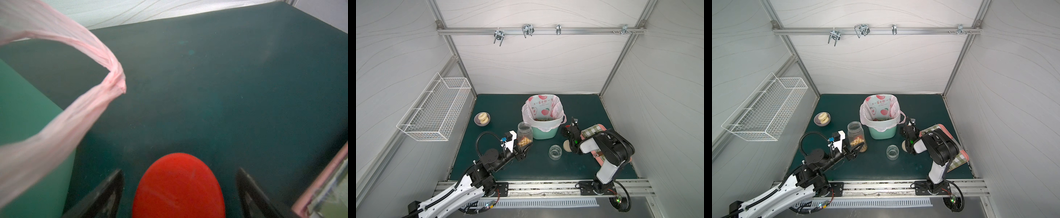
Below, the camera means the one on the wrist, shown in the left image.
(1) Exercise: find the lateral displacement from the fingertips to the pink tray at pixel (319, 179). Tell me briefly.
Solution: 117 mm right, roughly.
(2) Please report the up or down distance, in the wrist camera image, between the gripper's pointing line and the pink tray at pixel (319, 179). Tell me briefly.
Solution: It's 8 mm down.
